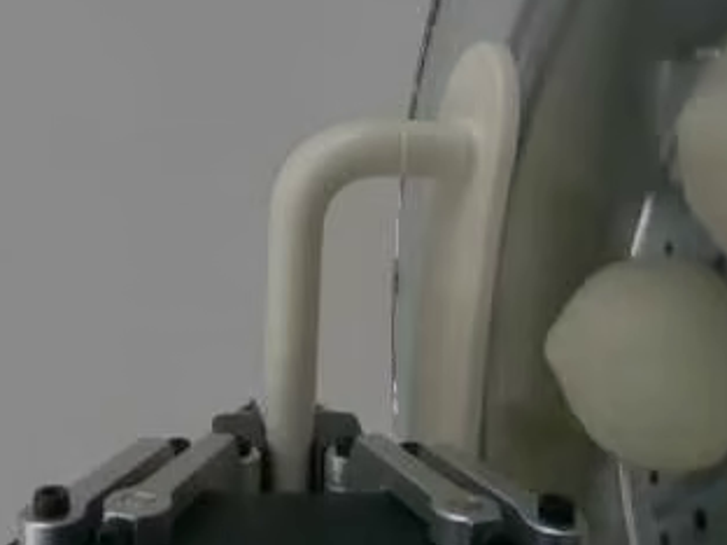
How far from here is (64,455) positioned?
508 mm

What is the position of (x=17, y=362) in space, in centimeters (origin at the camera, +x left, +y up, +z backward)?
(22.9, -6.0, -48.4)

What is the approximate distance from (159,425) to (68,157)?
0.626 feet

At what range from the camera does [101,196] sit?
1.526ft

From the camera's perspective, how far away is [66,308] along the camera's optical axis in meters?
0.48

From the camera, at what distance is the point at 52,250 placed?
1.537 ft

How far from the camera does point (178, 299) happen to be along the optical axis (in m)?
0.50

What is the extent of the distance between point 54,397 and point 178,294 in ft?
0.36

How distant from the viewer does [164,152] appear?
0.46 meters

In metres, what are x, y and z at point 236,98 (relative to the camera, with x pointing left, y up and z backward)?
(0.078, 0.106, -0.459)

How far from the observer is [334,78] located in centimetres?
46.7

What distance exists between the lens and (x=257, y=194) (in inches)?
19.13

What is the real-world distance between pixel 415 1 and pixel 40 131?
0.801 ft

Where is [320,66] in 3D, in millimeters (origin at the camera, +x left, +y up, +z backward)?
(27, 126, -463)

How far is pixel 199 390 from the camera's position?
1.694 ft

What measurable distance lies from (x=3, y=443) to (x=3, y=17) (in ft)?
0.92
